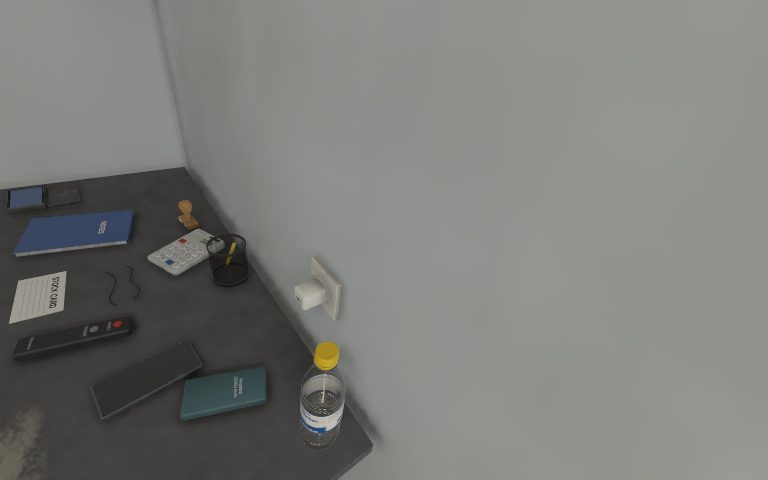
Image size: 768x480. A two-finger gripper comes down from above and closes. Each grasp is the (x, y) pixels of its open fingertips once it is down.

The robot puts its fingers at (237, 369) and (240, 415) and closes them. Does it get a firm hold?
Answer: Yes

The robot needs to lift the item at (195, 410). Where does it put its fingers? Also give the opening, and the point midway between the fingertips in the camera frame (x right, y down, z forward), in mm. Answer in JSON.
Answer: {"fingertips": [[229, 418], [230, 370]], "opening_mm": 87, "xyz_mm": [-266, 265, 572]}

